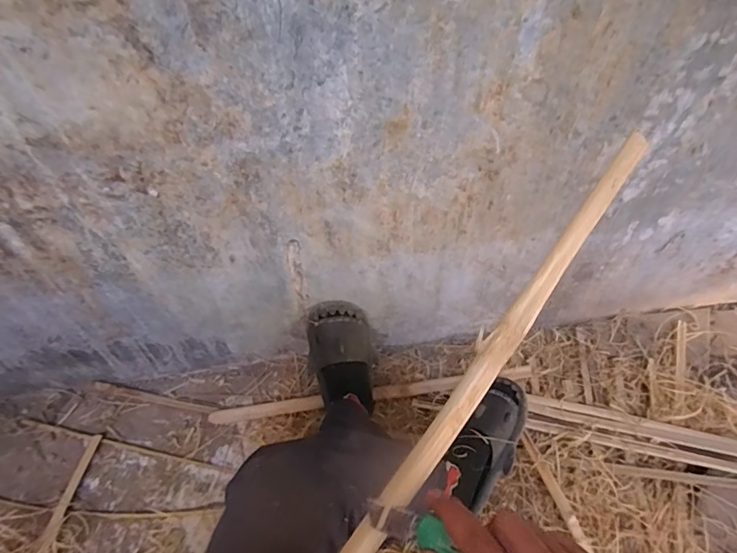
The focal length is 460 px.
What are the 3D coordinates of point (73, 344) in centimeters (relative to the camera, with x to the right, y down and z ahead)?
(-59.7, 13.8, 98.2)

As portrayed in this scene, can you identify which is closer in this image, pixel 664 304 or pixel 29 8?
pixel 29 8

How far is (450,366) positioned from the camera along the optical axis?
1.076 meters

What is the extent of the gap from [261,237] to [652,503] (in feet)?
2.865

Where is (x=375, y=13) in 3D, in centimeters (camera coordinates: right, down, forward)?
(1.0, -31.7, 55.6)

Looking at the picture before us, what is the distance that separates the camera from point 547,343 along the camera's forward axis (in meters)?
1.070

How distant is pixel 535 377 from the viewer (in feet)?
3.359

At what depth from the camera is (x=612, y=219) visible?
2.823 ft

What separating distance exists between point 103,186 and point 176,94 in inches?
7.71

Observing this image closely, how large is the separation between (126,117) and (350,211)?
344 millimetres

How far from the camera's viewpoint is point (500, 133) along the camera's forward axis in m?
0.699

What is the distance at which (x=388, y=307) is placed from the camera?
3.311 feet

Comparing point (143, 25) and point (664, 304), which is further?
point (664, 304)

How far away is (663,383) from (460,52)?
0.845m

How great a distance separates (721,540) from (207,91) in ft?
3.672

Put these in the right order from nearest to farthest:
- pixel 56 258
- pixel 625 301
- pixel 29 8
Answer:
pixel 29 8
pixel 56 258
pixel 625 301

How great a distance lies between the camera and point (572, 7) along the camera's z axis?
0.568 meters

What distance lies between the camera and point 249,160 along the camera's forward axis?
0.698 meters

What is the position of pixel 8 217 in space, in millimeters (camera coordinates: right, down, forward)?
(-543, -89, 737)

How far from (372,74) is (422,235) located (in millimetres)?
316

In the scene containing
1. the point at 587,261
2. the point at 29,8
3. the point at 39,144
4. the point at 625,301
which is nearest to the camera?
the point at 29,8

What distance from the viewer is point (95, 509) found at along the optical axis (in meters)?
0.926

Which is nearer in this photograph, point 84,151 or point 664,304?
point 84,151
